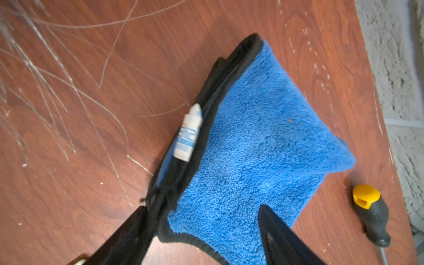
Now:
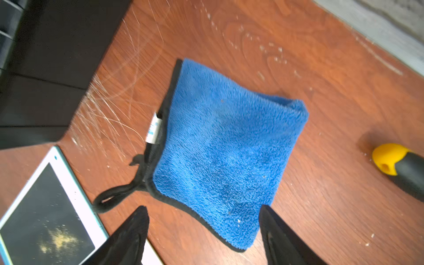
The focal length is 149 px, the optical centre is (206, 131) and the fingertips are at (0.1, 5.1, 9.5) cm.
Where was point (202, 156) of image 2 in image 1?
[235, 179]
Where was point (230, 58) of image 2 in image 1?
[284, 60]
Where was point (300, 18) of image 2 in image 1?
[352, 54]
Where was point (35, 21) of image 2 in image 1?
out of view
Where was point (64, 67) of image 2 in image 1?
out of view
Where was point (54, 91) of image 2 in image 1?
out of view
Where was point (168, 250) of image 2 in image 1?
out of view
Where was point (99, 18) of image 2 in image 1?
out of view
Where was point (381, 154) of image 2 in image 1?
[364, 193]
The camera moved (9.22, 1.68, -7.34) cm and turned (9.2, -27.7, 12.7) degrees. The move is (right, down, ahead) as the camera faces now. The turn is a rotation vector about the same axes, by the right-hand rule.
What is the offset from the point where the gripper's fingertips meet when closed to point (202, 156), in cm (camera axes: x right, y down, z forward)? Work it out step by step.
Match in image 1: (235, 179)
Lens distortion: small
Without the rotation = (235, 179) rotated by (-9.2, 27.7, -12.7) degrees = (350, 206)
Parallax in x = 350 - 202 = 148 px
Pixels from centre = 350 - 206 = 144 px
Depth = (focal length × move right - pixels from centre × move ahead) / parallax = (149 × 9.22 - 144 × (-7.34)) / 148 = (1373.78 - (-1056.96)) / 148 = 2430.74 / 148 = 16.4 cm
Right of the camera ≈ -0.4 cm
Down from the camera ≈ 2.6 cm
From the fingertips = (right, down, depth) - fingertips = (-0.4, 2.6, 16.4) - (0.1, 5.1, 9.5) = (-0.5, -2.5, 6.9) cm
Would closing now pinch that exact spot? no
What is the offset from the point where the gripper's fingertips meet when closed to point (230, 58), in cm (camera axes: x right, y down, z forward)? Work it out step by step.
Match in image 1: (284, 60)
Lens distortion: small
Without the rotation = (284, 60) rotated by (-9.2, 27.7, -12.7) degrees = (376, 33)
Parallax in x = 376 - 230 = 146 px
Pixels from centre = 376 - 206 = 170 px
Depth = (focal length × move right - pixels from centre × move ahead) / parallax = (149 × 9.22 - 170 × (-7.34)) / 146 = (1373.78 - (-1247.8)) / 146 = 2621.58 / 146 = 18.0 cm
Right of the camera ≈ 2.8 cm
Down from the camera ≈ -8.2 cm
From the fingertips = (right, down, depth) - fingertips = (2.8, -8.2, 18.0) - (0.1, 5.1, 9.5) = (2.7, -13.3, 8.5) cm
Would closing now pinch that exact spot? no
